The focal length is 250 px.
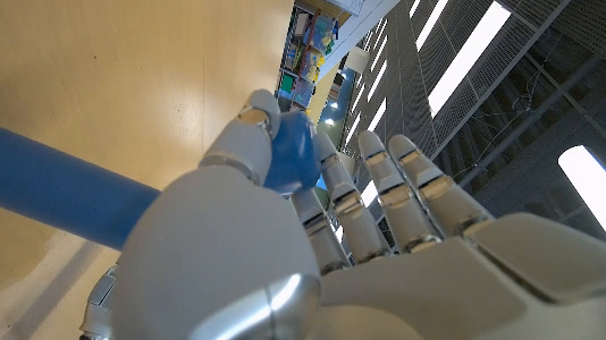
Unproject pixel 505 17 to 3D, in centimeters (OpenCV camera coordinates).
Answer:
(227.0, -155.7, 287.6)

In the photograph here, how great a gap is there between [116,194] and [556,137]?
3.815 m

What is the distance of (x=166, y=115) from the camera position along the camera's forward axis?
58.9 cm

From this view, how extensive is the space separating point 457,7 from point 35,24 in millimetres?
5593

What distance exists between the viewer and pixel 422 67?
499.1cm

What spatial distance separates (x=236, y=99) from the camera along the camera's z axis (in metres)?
1.037

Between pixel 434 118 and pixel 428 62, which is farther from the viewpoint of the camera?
pixel 428 62

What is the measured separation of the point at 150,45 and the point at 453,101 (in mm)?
3580

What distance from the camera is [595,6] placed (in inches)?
80.20

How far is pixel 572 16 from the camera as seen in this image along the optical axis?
2205 mm

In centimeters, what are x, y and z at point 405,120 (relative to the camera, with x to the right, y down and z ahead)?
(195.9, -84.5, 480.7)

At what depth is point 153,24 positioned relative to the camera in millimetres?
459

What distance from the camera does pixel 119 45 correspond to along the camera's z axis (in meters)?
0.400

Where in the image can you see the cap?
(288, 155)

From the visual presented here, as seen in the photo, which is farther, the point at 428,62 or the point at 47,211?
the point at 428,62

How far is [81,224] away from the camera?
0.242 metres

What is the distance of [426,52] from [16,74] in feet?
19.543

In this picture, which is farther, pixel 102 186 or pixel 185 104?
pixel 185 104

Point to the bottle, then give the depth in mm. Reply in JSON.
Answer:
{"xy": [49, 188], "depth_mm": 242}
